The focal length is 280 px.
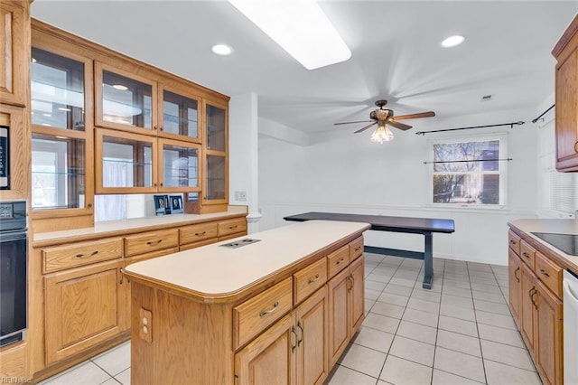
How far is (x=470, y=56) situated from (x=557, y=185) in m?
2.25

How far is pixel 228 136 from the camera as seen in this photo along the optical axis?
11.8 ft

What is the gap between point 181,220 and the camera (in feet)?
8.90

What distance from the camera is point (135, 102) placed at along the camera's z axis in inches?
104

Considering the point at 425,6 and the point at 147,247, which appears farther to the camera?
the point at 147,247

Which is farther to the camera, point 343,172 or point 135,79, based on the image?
point 343,172

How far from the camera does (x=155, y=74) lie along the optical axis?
272 centimetres

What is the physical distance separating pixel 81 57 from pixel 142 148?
2.87 ft

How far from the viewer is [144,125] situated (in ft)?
8.82

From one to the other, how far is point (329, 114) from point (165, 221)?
2.93 m

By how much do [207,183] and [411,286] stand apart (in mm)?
2879

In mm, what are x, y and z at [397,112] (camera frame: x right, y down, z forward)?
(1663, -1221, 4211)

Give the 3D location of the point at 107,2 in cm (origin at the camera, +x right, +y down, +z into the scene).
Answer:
(-113, -119, 173)

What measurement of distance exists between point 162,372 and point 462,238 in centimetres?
481

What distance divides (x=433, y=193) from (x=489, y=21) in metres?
3.28

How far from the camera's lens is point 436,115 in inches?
174

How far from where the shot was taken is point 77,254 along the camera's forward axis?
1.94 metres

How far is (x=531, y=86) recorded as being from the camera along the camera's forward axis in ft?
10.3

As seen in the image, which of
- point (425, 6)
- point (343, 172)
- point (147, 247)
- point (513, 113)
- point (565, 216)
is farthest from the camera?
point (343, 172)

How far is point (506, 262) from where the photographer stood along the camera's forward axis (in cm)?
427

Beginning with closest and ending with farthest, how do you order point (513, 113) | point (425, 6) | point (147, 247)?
point (425, 6)
point (147, 247)
point (513, 113)

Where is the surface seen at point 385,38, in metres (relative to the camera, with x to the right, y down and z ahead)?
(0.74, -1.19, 2.12)

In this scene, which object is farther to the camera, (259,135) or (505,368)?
(259,135)
